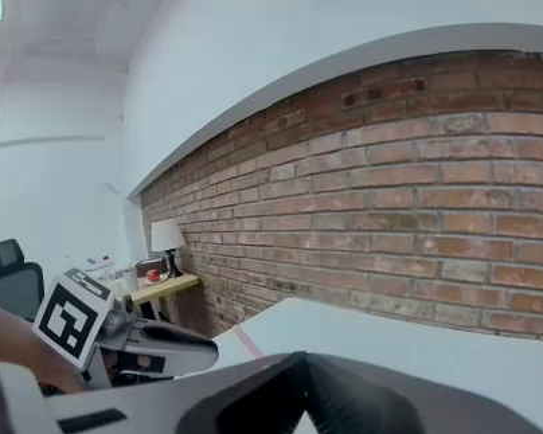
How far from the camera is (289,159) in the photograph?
2.207ft

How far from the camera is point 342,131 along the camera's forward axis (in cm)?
53.9

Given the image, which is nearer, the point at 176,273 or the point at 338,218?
the point at 338,218

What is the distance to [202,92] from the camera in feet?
2.558

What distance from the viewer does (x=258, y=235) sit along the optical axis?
80.1 centimetres

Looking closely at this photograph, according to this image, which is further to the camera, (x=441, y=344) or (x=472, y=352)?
(x=441, y=344)

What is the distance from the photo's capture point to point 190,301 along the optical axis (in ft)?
4.574

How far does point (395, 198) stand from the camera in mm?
442

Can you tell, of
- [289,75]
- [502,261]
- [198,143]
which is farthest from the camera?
[198,143]

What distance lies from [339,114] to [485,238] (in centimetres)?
49.4

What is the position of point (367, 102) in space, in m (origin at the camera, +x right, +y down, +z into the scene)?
(0.238, -0.315, 0.480)

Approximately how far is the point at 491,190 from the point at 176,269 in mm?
1492

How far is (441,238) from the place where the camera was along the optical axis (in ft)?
1.186

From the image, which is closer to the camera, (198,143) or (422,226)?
(422,226)

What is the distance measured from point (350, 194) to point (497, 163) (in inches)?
14.57

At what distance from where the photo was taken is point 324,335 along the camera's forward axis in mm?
436

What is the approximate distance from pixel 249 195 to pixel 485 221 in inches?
30.06

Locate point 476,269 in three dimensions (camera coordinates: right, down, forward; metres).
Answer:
(0.451, 0.099, 0.298)

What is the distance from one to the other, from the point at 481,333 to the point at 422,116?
555 millimetres

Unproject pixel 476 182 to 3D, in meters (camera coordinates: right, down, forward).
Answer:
(0.430, -0.100, 0.306)

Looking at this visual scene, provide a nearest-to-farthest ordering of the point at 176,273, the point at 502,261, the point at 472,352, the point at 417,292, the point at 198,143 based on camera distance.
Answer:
the point at 472,352 < the point at 502,261 < the point at 417,292 < the point at 198,143 < the point at 176,273

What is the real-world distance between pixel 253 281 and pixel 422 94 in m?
0.859

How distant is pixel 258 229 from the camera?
2.620ft
